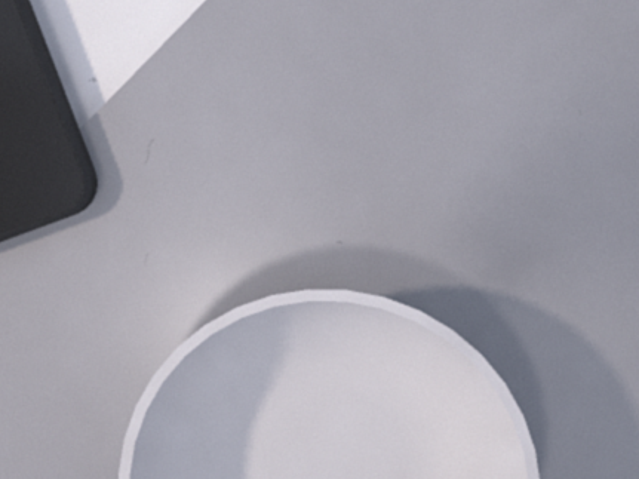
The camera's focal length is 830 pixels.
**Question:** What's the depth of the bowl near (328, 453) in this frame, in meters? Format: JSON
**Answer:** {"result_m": 0.245}

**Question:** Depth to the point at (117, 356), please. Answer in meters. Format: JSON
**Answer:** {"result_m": 0.250}

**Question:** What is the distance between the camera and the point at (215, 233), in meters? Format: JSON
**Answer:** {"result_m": 0.243}

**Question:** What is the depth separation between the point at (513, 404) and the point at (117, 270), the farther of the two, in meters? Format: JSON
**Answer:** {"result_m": 0.032}

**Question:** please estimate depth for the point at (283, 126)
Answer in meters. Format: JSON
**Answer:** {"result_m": 0.238}

